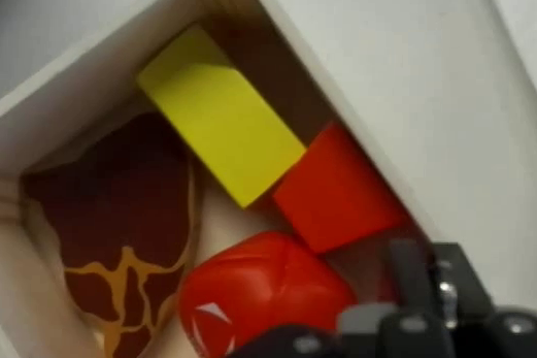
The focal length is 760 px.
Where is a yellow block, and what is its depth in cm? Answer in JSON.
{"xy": [196, 85], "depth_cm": 25.7}
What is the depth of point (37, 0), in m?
0.301
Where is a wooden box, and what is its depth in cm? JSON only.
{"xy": [72, 100], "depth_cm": 25.7}
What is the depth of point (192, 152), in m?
0.277
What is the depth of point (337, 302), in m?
0.236
